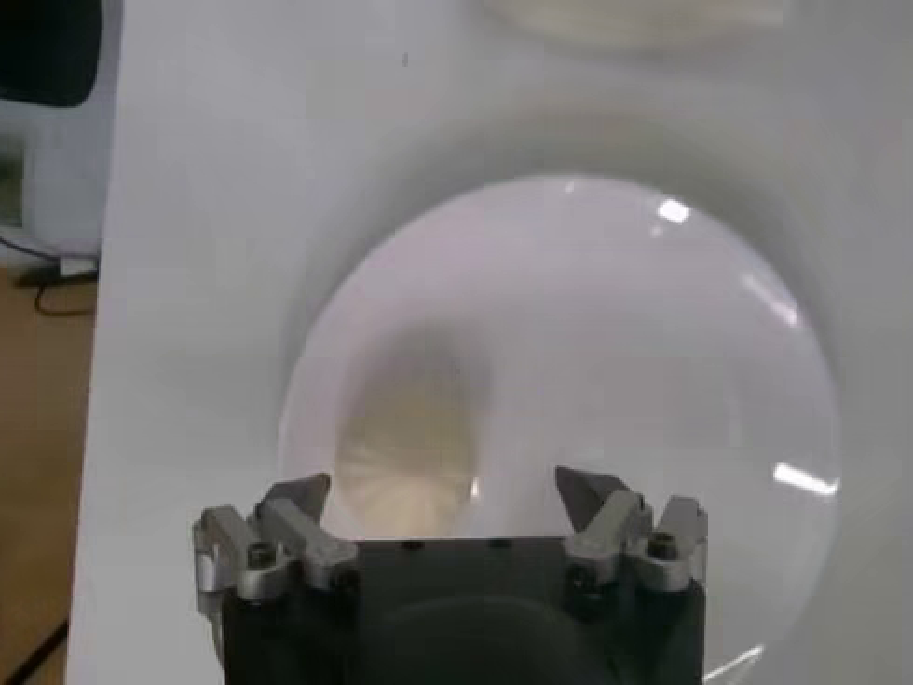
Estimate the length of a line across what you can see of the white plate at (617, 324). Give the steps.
Physical size ≈ 30.6 cm
Edges: (352, 274), (833, 507)
Size in the image = √((833 - 352)² + (507 - 274)²) = 534 px
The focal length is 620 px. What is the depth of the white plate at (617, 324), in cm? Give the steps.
Depth = focal length · physical size / size in the image = 620 · 30.6 / 534 = 35.5 cm
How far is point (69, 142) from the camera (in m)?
0.82
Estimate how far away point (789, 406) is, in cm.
35.1
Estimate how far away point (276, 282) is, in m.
0.35
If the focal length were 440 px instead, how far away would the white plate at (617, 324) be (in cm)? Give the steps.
Depth = focal length · physical size / size in the image = 440 · 30.6 / 534 = 25.2 cm
